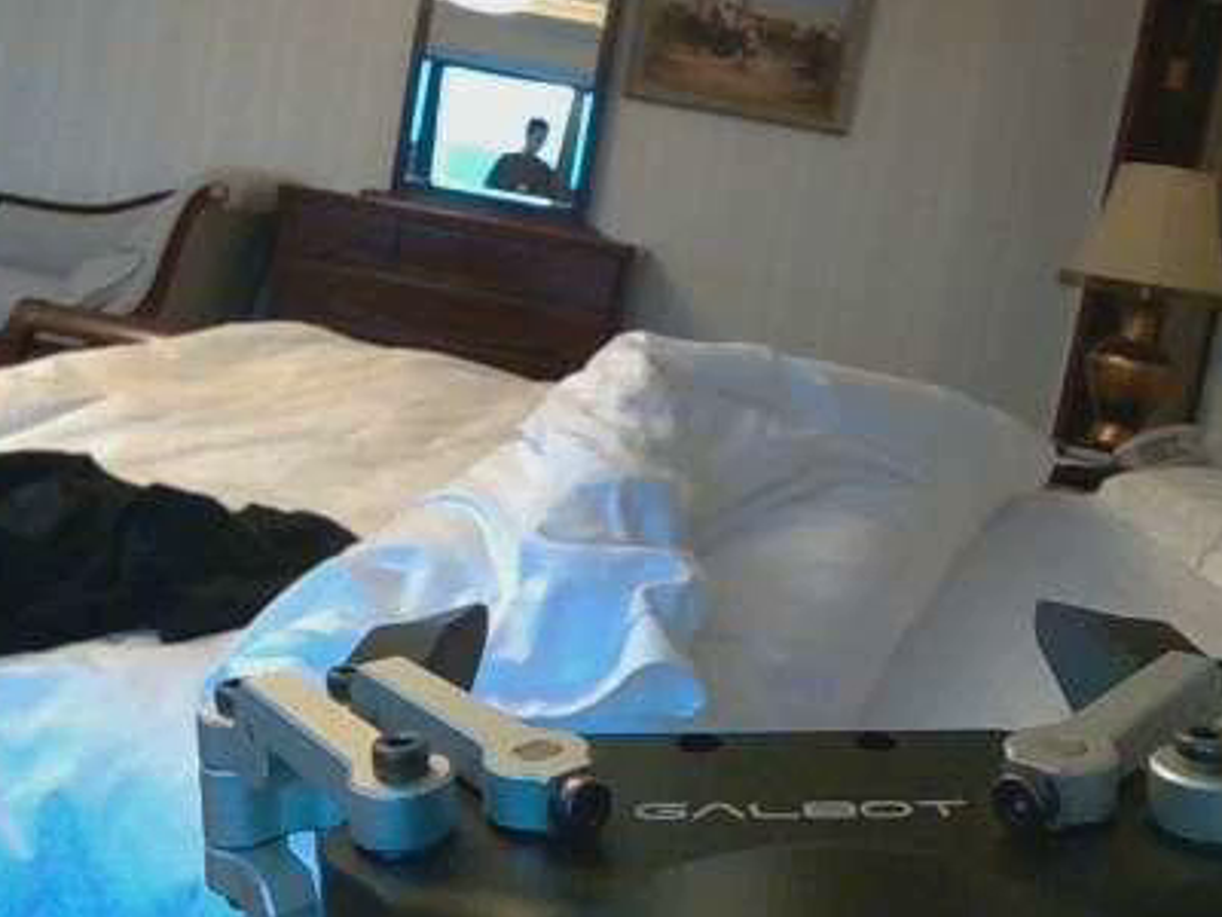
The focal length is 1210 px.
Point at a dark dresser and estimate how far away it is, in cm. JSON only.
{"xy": [398, 273], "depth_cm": 386.9}
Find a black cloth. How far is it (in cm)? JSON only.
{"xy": [10, 551], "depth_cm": 82.0}
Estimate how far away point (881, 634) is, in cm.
108.1
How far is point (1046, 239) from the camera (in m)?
4.260
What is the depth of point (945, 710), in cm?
107.9
